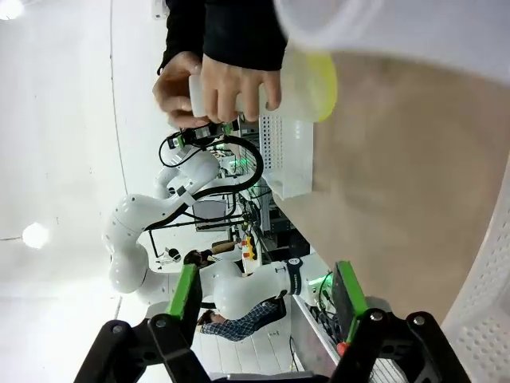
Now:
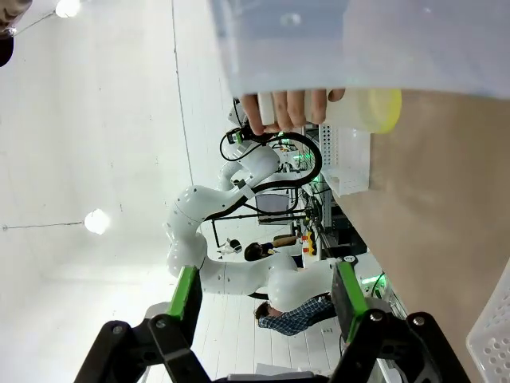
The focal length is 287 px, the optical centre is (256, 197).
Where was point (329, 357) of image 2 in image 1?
[279, 361]
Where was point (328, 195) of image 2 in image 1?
[266, 199]
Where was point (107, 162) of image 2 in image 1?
[42, 173]
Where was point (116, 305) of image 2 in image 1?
[60, 322]
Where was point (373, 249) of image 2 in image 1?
[319, 249]
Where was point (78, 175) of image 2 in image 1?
[13, 187]
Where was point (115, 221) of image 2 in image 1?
[52, 235]
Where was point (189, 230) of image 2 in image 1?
[129, 241]
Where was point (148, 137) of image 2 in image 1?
[82, 146]
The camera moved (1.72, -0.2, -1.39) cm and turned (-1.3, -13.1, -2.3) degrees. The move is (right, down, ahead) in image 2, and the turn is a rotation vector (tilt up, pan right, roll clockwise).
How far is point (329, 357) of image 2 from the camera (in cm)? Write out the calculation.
Match in image 1: (279, 361)
Lens distortion: too large to triangulate
Depth ≈ 259.4 cm
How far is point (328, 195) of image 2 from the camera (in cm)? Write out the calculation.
Match in image 1: (266, 199)
Lens distortion: small
Without the rotation = (266, 199) rotated by (1.3, 13.1, 2.3) degrees = (333, 194)
Parallax in x = 333 − 328 = 5 px, too small to triangulate
Depth ≈ 192.8 cm
